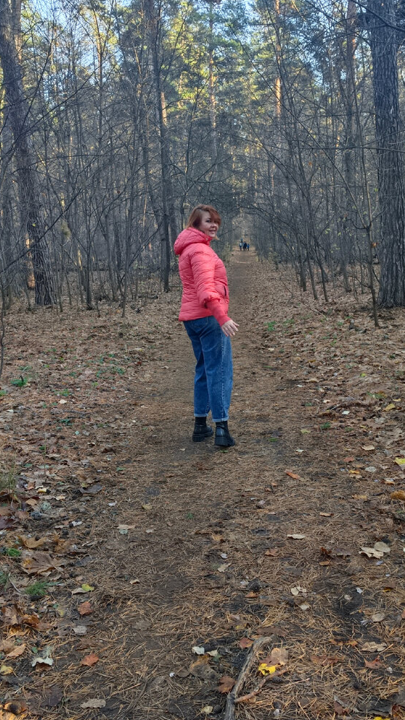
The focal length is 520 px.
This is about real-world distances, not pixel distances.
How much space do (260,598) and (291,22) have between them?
1253cm

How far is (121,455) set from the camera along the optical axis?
4.92 m

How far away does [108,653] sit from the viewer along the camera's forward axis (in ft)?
7.92

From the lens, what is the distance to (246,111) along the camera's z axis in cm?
2592

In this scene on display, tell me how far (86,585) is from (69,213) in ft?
36.2

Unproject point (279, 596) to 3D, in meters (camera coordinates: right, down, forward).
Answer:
(0.40, 1.23, 2.68)

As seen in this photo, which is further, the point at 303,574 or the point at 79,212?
the point at 79,212

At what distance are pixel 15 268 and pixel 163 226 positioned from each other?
8442mm

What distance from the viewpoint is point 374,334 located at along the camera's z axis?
27.3 ft

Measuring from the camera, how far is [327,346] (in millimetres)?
8227

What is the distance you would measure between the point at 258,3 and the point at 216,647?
14.0m

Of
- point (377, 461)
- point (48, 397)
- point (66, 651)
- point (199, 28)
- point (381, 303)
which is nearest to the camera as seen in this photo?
point (66, 651)

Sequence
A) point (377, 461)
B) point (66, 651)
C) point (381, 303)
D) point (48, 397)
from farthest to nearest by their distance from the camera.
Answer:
point (381, 303) > point (48, 397) > point (377, 461) > point (66, 651)

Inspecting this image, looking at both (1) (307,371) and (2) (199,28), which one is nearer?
(1) (307,371)

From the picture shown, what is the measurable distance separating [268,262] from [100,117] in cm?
2193

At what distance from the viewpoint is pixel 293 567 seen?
292 cm

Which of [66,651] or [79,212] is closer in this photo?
[66,651]

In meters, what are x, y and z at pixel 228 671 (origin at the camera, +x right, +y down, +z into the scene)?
(0.11, 1.35, 2.24)

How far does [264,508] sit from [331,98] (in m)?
11.6

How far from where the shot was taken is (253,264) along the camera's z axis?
3716 centimetres

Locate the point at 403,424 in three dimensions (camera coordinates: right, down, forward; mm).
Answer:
(1864, 592, 4737)

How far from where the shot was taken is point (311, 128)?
12152 millimetres

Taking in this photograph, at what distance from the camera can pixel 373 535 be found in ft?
10.4
